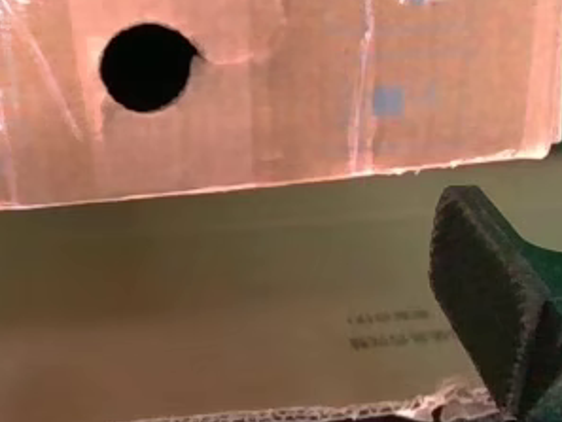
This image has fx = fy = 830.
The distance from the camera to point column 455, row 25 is 179 mm.
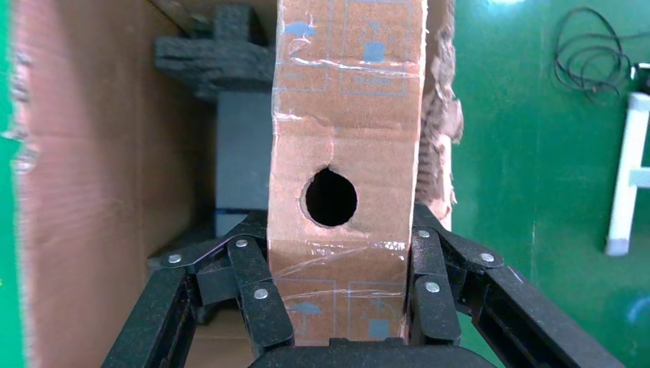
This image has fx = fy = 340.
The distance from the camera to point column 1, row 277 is 428 mm.
